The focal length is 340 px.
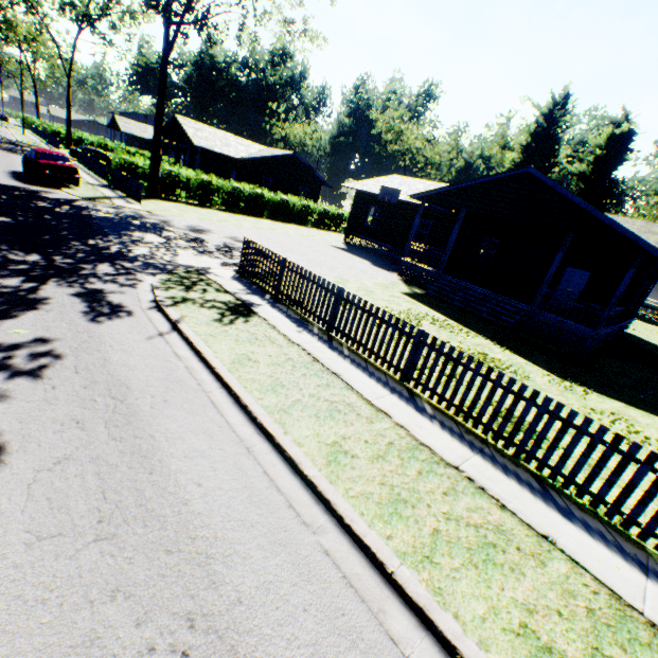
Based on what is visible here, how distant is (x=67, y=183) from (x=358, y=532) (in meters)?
23.2

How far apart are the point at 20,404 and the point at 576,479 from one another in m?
8.26

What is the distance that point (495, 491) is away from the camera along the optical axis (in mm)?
4831

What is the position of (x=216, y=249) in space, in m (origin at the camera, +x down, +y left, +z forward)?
(-3.42, 4.83, 14.53)

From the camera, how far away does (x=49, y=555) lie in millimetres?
2806

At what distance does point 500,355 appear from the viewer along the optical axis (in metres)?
11.2

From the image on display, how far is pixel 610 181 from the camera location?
46507 mm

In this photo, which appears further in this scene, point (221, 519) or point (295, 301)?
point (295, 301)

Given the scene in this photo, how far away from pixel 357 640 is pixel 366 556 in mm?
747

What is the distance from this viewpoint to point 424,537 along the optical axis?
12.5ft

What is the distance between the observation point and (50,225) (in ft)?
37.2

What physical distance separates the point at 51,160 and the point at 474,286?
23.0m

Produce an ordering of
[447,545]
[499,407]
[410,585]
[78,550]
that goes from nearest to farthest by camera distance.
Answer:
[78,550], [410,585], [447,545], [499,407]

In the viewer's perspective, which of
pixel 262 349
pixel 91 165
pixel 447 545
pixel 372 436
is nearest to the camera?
pixel 447 545

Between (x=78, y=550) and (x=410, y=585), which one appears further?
(x=410, y=585)

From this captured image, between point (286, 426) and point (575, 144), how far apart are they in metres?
104

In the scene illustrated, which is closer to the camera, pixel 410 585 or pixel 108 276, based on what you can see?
pixel 410 585

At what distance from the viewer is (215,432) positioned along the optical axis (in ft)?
15.1

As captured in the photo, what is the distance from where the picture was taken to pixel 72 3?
36.9 meters

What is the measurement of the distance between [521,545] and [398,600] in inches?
72.1

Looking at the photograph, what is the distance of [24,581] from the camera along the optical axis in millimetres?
2613

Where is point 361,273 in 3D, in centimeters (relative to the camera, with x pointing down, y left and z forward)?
(-296, -176, 1817)

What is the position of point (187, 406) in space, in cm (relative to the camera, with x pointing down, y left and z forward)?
(112, 206, 493)
